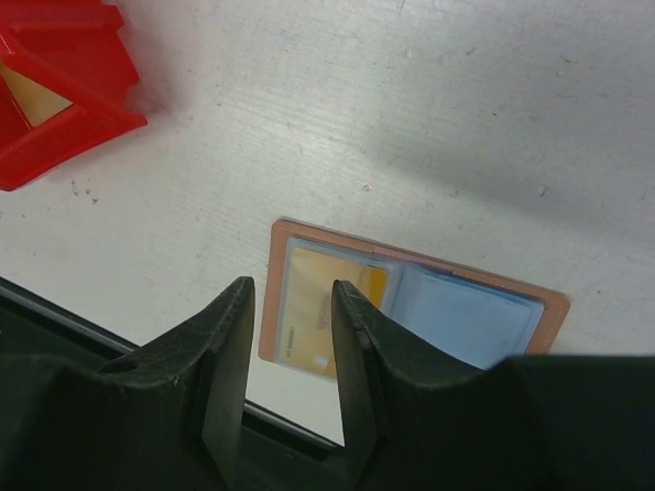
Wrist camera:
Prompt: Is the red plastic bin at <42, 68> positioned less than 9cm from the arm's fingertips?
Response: No.

